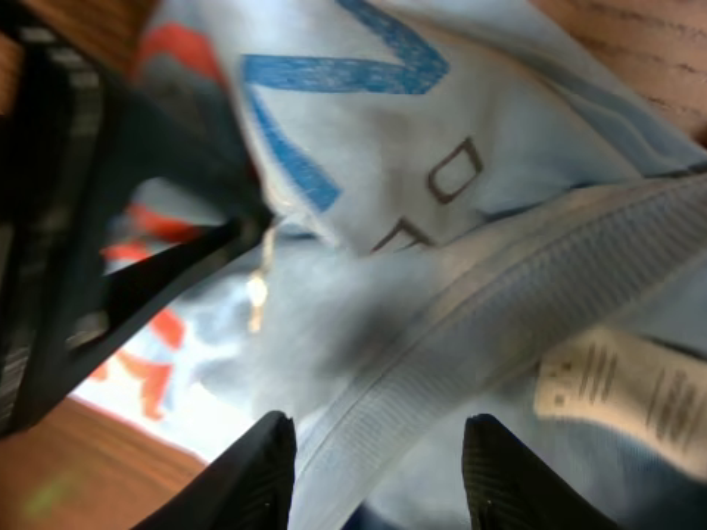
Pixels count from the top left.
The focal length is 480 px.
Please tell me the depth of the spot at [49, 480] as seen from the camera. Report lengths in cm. 27.6 cm
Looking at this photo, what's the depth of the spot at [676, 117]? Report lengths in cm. 10.6 cm
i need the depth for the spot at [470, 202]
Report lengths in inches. 4.1 in
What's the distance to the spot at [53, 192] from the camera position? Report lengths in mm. 69 mm
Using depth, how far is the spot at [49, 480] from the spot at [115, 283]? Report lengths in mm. 241 mm
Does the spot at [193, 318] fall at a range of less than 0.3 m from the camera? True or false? True
